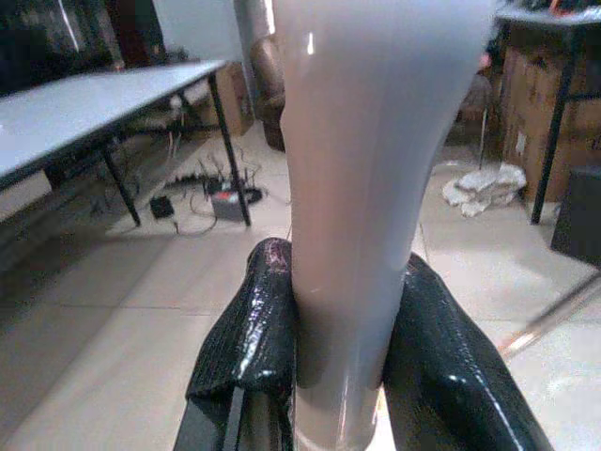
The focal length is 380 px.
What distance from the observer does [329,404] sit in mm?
82

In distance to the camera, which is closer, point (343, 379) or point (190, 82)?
point (343, 379)

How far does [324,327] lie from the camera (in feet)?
0.221

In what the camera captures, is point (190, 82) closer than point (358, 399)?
No

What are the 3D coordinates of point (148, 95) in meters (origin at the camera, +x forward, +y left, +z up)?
(0.946, 0.387, 0.325)

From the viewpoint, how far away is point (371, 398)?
87mm

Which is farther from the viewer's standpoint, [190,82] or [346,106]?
[190,82]

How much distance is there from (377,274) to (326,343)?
0.018 metres

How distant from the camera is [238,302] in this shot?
6.9cm

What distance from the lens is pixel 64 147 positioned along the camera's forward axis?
68.2 cm

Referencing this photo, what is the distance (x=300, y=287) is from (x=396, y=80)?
0.038 m

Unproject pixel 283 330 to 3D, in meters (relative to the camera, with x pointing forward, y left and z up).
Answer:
(0.063, 0.004, -0.017)

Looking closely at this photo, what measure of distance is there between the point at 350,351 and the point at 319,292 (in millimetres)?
15

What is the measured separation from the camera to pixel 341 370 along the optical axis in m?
0.074

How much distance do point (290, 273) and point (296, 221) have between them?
1.3cm

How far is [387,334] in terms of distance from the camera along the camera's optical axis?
0.242 ft

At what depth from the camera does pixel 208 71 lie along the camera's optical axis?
1.162 metres

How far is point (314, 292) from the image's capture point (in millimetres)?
65

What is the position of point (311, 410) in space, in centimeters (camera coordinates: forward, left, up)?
(8.4, -0.1, -4.0)

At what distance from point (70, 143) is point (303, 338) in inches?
30.59

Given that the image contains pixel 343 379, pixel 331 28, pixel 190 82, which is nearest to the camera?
pixel 331 28

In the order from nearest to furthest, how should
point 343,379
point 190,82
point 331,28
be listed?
1. point 331,28
2. point 343,379
3. point 190,82

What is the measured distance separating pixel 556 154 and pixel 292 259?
1.531 meters
